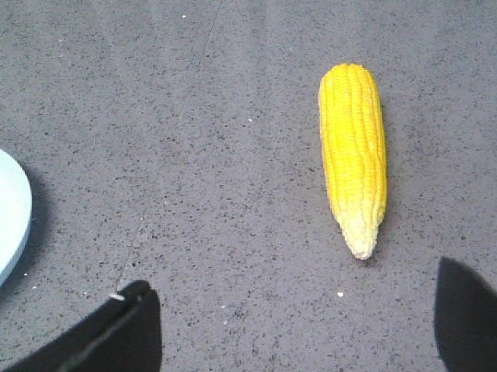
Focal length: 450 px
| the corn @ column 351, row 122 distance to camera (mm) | 342 |
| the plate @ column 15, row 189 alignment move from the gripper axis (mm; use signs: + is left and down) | [+206, +49] |
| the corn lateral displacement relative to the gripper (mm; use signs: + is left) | -40 |
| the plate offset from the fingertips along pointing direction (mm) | 212 |
